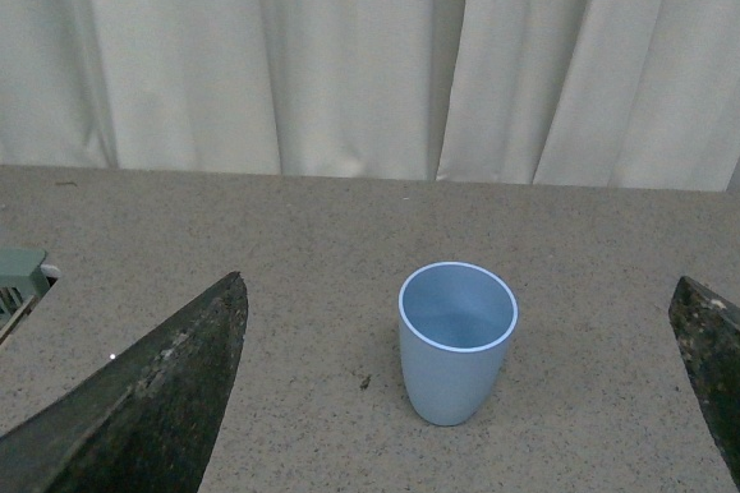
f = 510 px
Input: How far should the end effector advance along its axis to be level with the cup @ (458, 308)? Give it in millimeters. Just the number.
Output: 215
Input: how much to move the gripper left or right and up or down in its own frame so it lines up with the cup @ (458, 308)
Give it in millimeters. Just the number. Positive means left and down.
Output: [-29, 196]
